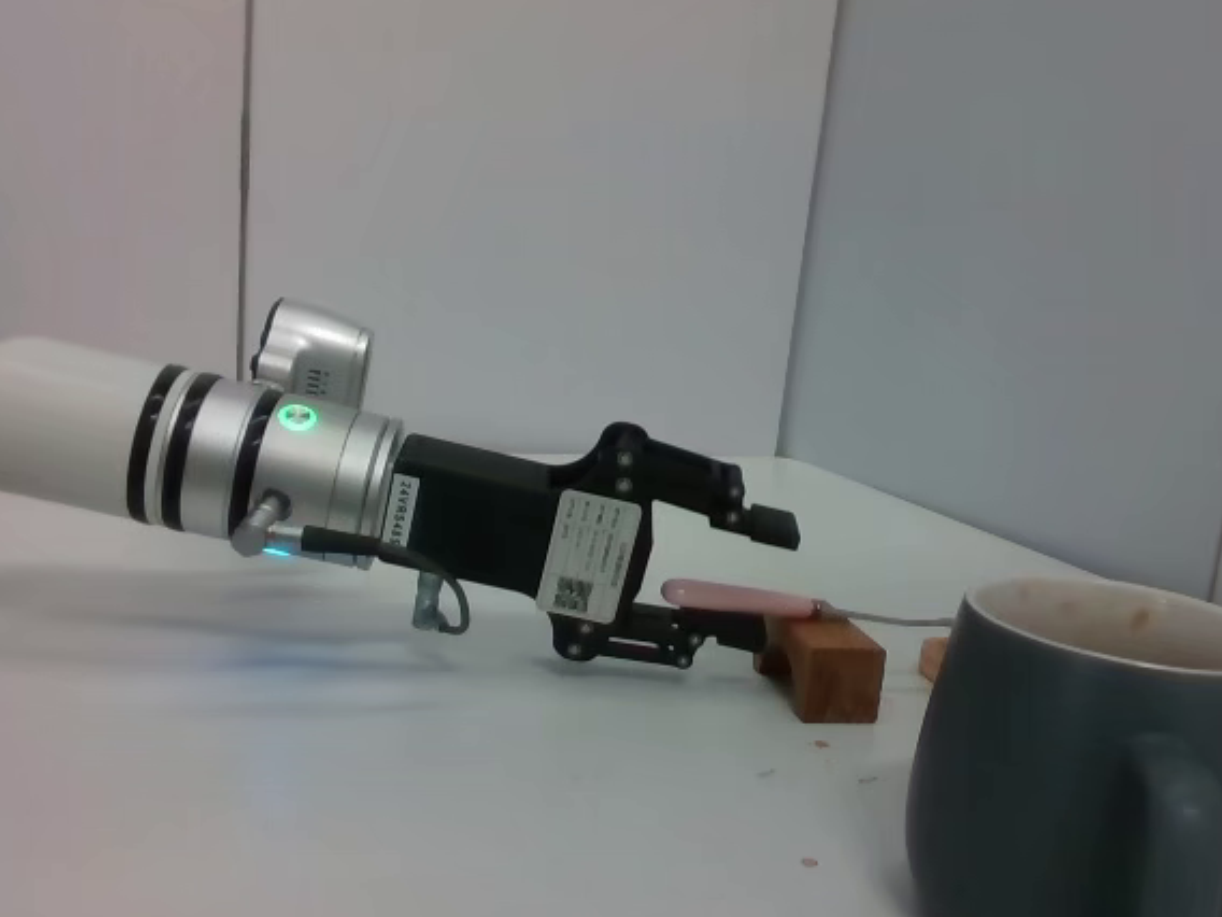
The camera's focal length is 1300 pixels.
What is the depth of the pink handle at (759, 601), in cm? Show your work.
Actual size: about 6.1 cm
Endpoints: (661, 589), (815, 609)
Apparent size = sqrt((815 - 661)^2 + (609 - 589)^2) = 155 px
Distance from the camera = focal length * actual size / apparent size = 1300 * 6.1 / 155 = 51.2 cm
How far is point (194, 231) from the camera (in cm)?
80.7
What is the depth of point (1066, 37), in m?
0.776
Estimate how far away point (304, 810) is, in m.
0.374
